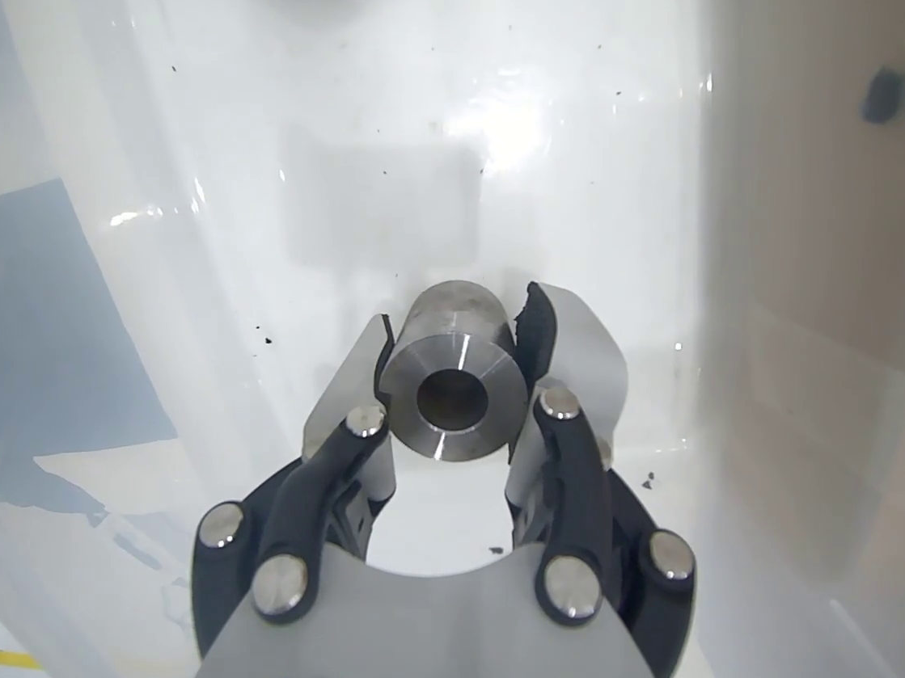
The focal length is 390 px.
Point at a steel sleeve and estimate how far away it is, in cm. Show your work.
Location: (453, 393)
Edge pixels: (384, 390), (512, 356)
Size in pixels = √((512 - 384)² + (390 - 356)²) = 132 px
Real size ≈ 3.3 cm
Depth = focal length × real size / size in pixels = 390 × 3.3 / 132 = 9.8 cm
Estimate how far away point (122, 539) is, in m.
0.207
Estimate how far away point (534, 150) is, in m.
0.120
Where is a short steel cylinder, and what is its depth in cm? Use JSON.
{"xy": [457, 338], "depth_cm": 9.3}
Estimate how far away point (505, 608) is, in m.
0.055
